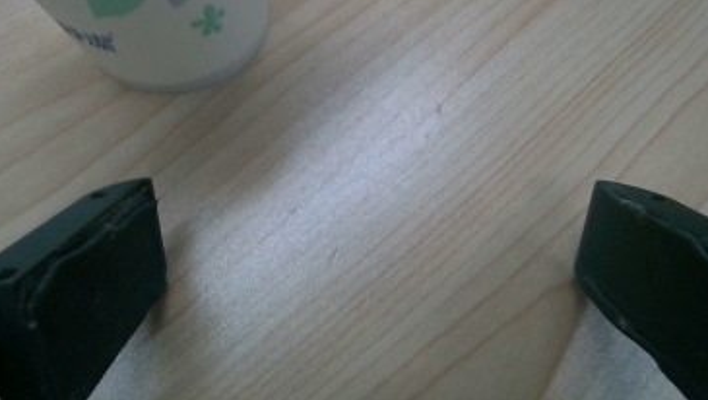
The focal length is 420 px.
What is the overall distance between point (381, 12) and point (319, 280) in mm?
84

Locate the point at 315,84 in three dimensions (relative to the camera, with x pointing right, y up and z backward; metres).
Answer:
(-0.011, 0.032, -0.117)

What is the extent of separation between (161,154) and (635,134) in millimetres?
126

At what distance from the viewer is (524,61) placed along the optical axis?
4.88 inches

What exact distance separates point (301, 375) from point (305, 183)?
0.044 meters

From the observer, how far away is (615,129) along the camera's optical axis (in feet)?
0.381

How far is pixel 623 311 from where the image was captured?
7.7 cm

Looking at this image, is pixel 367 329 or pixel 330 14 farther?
pixel 330 14

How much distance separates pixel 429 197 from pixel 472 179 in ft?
0.041

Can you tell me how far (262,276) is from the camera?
0.314 ft

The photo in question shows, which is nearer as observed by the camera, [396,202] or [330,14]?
[396,202]

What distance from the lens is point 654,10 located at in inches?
5.31

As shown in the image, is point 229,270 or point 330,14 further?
point 330,14

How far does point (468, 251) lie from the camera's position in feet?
0.329

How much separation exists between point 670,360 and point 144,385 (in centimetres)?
9.6

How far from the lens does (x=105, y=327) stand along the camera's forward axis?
66 mm

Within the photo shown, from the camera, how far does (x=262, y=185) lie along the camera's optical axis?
10.4 centimetres

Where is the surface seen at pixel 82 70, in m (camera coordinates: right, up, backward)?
(-0.076, 0.036, -0.116)

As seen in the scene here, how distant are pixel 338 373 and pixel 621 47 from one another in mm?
124

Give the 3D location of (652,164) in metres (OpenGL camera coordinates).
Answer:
(0.079, 0.009, -0.112)

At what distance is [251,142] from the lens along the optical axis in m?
0.109
